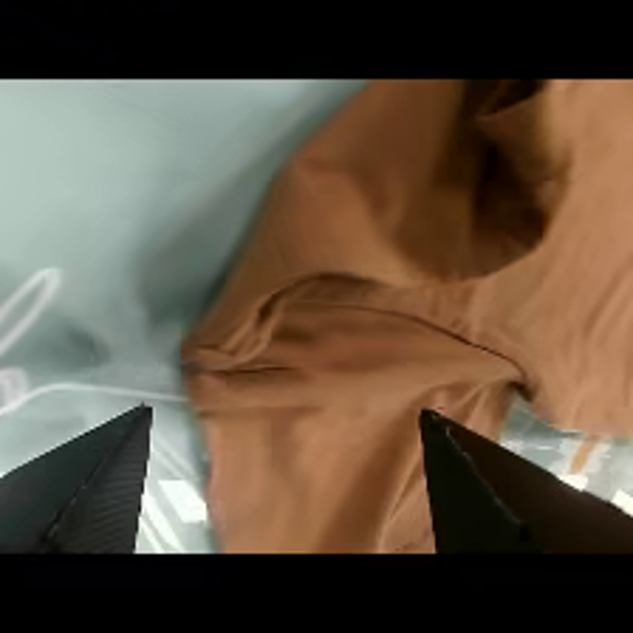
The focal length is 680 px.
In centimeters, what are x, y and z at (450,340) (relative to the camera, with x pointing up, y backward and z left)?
(-0.6, -28.9, -6.7)

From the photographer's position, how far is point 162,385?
0.664ft

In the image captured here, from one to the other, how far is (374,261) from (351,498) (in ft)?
0.382

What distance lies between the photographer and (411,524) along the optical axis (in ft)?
1.133

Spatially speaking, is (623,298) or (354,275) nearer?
(354,275)

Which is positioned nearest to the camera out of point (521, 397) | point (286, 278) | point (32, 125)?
point (32, 125)

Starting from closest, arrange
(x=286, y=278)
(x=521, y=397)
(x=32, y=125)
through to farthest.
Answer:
(x=32, y=125) < (x=286, y=278) < (x=521, y=397)

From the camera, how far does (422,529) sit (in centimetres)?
35.6

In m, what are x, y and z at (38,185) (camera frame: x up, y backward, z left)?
(0.032, -0.153, 0.058)

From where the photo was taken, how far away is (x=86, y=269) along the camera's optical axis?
0.556 feet

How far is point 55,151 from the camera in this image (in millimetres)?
152

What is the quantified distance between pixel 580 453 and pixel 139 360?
15.77 inches

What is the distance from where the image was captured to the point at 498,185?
10.42 inches

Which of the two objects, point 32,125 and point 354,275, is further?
point 354,275

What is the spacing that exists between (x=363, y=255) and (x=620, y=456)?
0.438m

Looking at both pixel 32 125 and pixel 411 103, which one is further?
pixel 411 103

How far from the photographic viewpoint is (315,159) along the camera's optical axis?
0.203 meters

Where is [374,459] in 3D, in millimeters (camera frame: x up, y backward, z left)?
(-57, -296, -35)

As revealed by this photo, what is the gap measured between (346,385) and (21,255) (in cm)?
13.4

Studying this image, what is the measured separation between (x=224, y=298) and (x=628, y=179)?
0.849 ft

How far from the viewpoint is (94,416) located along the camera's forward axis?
0.190 m

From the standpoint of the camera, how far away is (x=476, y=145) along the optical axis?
25.2 cm

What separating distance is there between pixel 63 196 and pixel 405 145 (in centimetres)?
11.8
